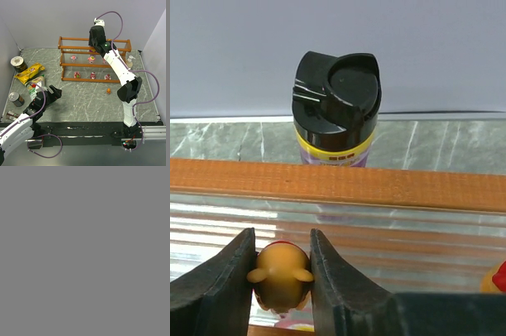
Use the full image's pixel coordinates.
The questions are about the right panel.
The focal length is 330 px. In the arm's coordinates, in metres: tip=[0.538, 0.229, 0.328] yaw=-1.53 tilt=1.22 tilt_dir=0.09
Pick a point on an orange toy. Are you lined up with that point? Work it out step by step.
Orange toy: at (281, 282)
Going straight down, the gripper lands at: (319, 286)
Error right in the picture ≈ 0.004 m
Error up in the picture ≈ -0.022 m
Picture right, in the arm's axes = (cos(yaw), sin(yaw)) = (cos(-1.53), sin(-1.53)) = (0.041, -0.999)
Picture up, in the arm's axes = (-sin(yaw), cos(yaw)) = (0.999, 0.041)
Move = error right * picture right + error up * picture up = 0.004 * (0.041, -0.999) + (-0.022) * (0.999, 0.041) = (-0.022, -0.005) m
Goal = tip + move = (0.538, 0.229) + (-0.022, -0.005) = (0.516, 0.224) m
Length of the move = sqrt((-0.022)^2 + (-0.005)^2) = 0.023 m
Lined up (within 0.02 m)? 0.023 >= 0.02, so no
